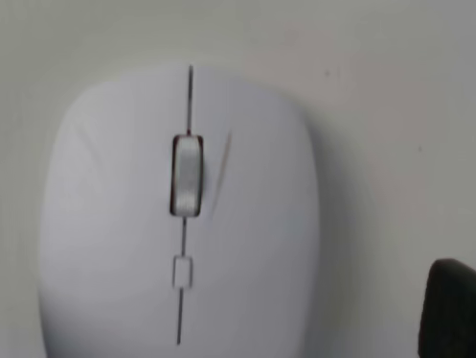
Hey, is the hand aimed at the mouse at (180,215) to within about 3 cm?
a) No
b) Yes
b
